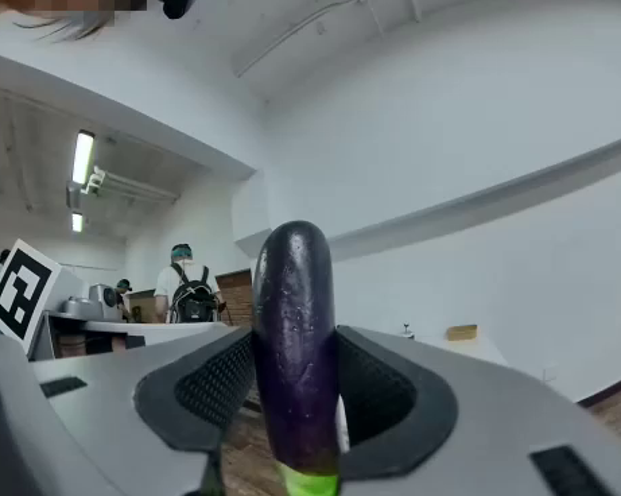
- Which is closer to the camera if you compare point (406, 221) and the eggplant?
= eggplant
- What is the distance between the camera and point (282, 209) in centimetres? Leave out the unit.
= 163
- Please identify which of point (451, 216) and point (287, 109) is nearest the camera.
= point (451, 216)
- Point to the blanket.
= not found
